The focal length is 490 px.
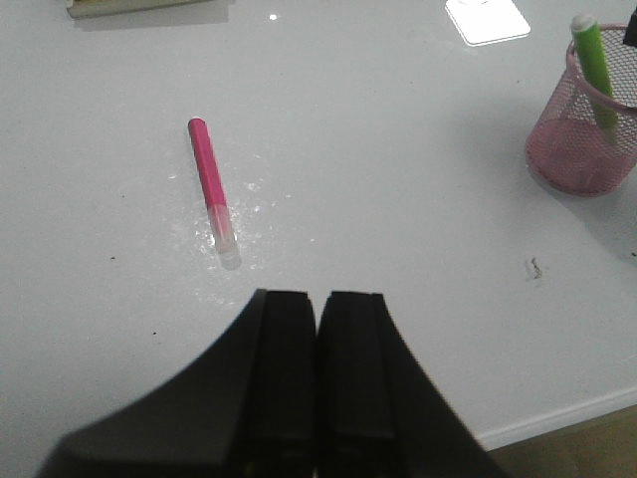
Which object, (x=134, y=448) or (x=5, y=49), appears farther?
(x=5, y=49)

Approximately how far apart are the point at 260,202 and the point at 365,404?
321 mm

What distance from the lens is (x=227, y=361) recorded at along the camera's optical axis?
8.4cm

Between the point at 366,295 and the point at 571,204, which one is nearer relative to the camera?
the point at 366,295

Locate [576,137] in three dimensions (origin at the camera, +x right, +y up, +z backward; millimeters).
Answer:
(183, 56, -349)

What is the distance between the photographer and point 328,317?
0.339 feet

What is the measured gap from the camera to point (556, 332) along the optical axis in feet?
1.100

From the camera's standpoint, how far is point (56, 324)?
0.340 m

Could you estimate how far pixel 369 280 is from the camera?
0.356m

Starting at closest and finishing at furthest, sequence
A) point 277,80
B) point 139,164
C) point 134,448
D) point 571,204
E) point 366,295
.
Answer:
point 134,448, point 366,295, point 571,204, point 139,164, point 277,80

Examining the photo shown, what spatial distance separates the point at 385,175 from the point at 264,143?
10.8 cm

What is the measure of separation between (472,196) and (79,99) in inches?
14.17

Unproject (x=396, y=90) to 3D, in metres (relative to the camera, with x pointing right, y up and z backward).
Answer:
(0.072, 0.117, -0.453)

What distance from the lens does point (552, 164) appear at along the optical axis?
381mm

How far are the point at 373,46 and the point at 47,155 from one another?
0.315 metres

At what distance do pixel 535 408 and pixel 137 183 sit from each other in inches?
13.16

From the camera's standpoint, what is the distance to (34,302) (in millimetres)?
349

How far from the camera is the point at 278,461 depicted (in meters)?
0.073

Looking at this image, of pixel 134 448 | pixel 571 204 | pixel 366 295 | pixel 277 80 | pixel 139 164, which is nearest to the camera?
pixel 134 448

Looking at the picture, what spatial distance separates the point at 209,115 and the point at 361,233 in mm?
180

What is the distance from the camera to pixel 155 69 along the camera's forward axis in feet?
1.543

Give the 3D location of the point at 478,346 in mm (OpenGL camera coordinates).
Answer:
(107, -87, -331)

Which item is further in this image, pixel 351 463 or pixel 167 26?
pixel 167 26
